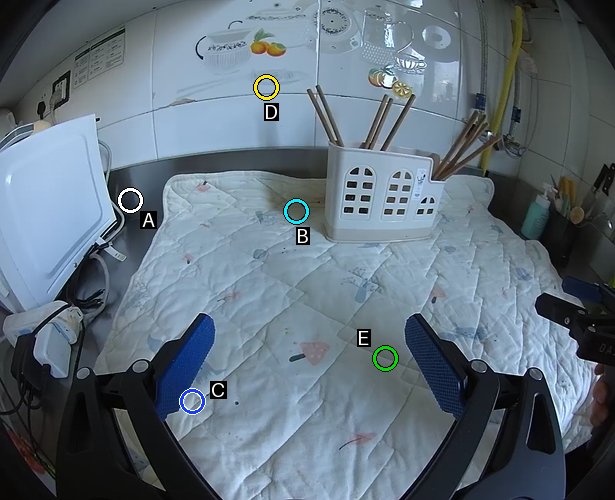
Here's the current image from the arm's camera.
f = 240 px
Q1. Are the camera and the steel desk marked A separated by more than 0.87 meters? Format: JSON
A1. {"result": false}

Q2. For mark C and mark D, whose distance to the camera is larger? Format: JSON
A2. {"result": "mark D"}

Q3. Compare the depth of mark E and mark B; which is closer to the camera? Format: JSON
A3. {"result": "mark E"}

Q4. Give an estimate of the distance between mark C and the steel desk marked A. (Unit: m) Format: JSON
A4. {"result_m": 0.474}

